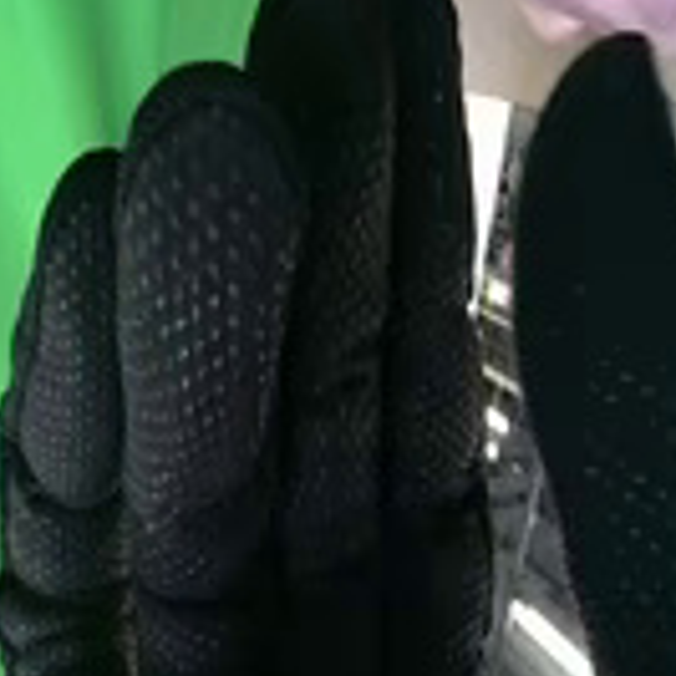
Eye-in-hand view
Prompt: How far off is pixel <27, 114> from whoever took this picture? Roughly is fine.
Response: 98 centimeters.

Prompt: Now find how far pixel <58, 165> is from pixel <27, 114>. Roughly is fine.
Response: 7 centimeters.

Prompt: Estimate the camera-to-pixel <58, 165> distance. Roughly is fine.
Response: 102 centimeters.

